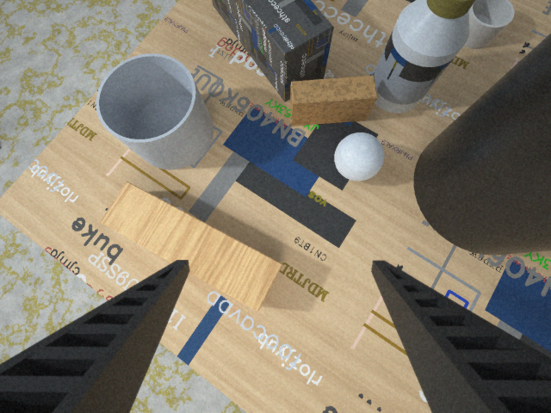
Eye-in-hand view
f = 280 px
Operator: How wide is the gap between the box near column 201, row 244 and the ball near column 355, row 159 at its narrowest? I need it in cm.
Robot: 9.5
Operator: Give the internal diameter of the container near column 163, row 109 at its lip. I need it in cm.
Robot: 7.7
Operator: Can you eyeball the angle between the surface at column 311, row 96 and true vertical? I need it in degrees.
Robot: 89
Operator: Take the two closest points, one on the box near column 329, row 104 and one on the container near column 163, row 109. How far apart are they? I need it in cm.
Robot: 7.9
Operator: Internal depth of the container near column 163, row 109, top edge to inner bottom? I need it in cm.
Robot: 5.2
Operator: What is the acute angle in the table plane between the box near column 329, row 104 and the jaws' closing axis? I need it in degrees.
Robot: 4
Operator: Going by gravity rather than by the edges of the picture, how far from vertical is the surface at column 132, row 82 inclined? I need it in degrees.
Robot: 0
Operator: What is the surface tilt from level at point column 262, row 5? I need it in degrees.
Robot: 0
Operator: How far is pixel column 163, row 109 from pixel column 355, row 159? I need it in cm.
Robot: 19.5
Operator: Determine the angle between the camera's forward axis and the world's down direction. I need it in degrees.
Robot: 13
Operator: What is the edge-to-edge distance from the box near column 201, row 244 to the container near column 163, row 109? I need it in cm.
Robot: 2.6
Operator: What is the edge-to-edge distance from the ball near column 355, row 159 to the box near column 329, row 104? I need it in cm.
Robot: 2.6
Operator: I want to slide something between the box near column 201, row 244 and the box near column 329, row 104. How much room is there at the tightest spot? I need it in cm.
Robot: 12.6
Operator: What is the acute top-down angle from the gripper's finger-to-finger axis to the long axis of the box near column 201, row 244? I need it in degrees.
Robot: 28
